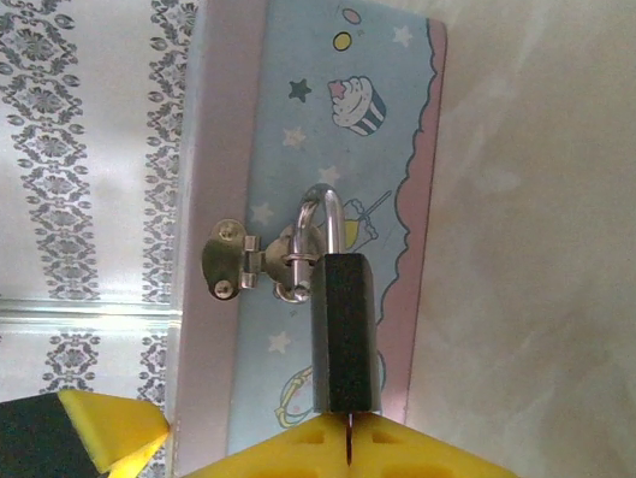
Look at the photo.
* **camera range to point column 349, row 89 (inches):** 5.5
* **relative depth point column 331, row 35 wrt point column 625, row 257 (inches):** 2.0
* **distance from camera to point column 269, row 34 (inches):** 5.1
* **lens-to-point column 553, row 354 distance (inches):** 3.9
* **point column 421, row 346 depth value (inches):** 6.0
